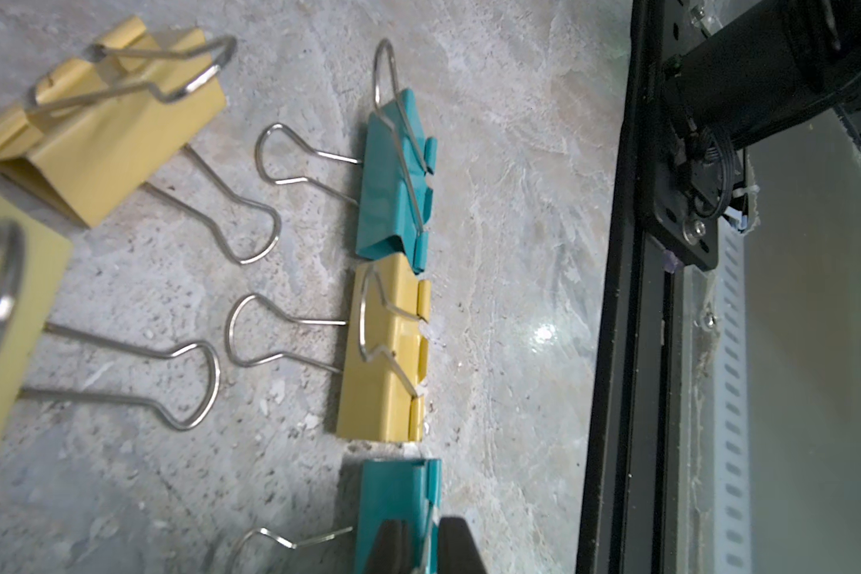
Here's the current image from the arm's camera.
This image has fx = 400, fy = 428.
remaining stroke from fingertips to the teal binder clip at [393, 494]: 1.2 centimeters.
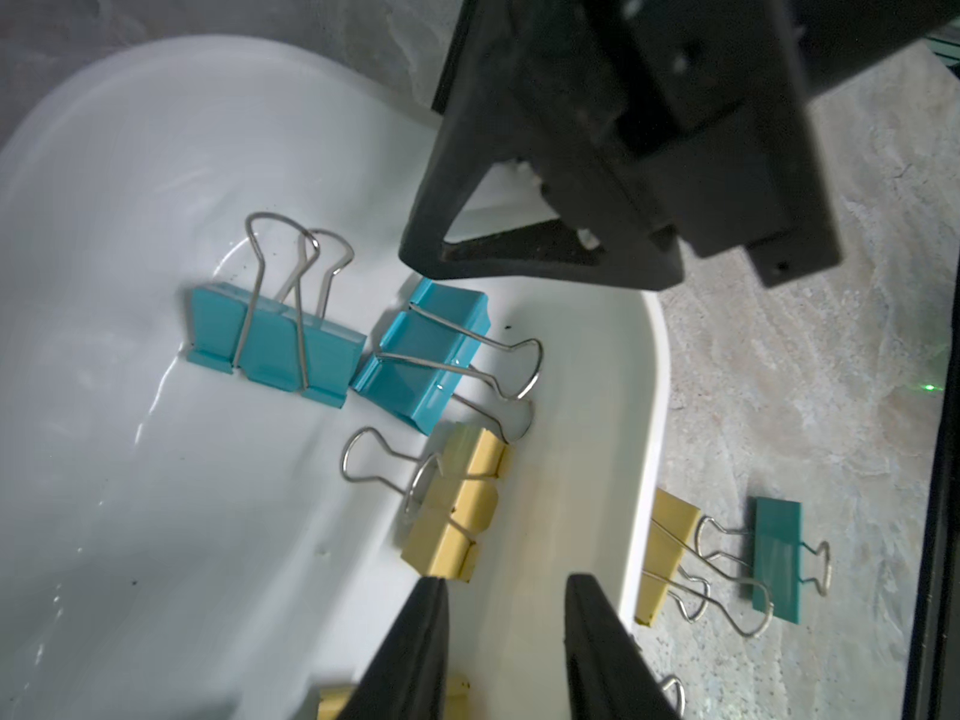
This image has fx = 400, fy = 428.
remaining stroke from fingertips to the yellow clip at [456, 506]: 4.5 centimeters.
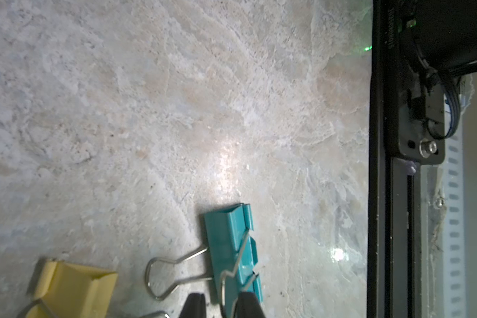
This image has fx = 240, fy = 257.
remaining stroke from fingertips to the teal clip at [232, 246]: 2.7 centimeters.
